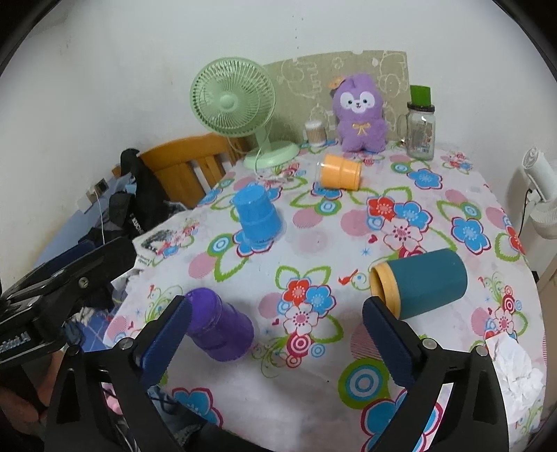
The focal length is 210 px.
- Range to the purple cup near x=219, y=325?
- The depth is 0.184 meters.
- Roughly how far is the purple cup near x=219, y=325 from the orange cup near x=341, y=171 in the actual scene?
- About 0.323 meters.
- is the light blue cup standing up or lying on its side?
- standing, upside down
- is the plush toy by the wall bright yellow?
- no, it's purple
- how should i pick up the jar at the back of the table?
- gently, around its clear body
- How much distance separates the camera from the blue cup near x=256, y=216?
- The camera is 0.319 meters from the blue cup near x=256, y=216.
